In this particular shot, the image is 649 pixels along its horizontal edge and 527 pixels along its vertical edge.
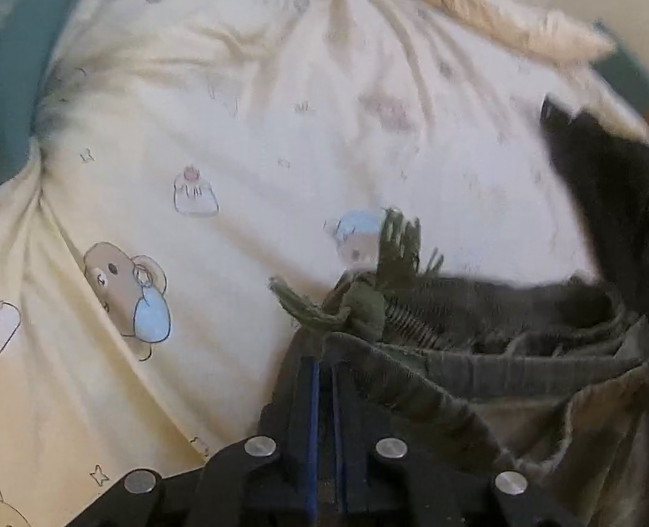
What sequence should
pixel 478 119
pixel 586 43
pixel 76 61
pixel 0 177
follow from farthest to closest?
pixel 586 43 → pixel 478 119 → pixel 76 61 → pixel 0 177

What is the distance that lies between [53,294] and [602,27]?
1835 millimetres

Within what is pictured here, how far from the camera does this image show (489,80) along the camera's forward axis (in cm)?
54.5

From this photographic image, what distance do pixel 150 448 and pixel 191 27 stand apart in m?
0.284

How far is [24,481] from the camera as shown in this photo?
112 millimetres

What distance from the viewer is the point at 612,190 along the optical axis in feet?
1.331

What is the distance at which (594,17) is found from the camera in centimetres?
107.2

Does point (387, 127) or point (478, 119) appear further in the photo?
point (478, 119)

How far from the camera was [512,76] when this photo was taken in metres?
0.610

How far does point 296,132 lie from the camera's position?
0.974 ft

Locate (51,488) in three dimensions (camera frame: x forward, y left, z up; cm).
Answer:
(11.8, 12.1, -9.8)

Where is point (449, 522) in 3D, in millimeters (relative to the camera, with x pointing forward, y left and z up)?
(53, -22, -44)

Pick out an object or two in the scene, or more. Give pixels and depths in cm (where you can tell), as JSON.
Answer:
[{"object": "black garment", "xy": [616, 197], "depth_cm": 40.4}, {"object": "cream duvet", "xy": [256, 134], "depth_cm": 27.0}, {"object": "pants", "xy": [539, 360]}]

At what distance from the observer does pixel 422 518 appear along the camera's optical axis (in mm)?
54

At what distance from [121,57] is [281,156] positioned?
0.138m

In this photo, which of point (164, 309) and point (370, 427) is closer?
point (370, 427)

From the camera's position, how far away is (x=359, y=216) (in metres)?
0.284

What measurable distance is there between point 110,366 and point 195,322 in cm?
4.9
